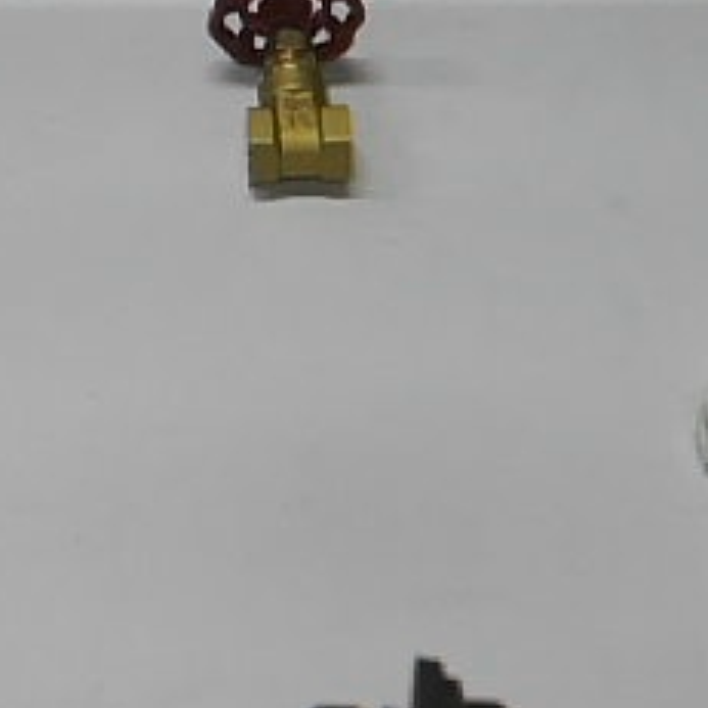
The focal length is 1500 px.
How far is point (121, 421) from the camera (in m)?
0.431
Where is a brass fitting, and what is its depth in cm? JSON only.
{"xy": [298, 130], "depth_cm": 48.1}
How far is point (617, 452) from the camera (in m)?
0.435
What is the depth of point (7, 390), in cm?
43.5
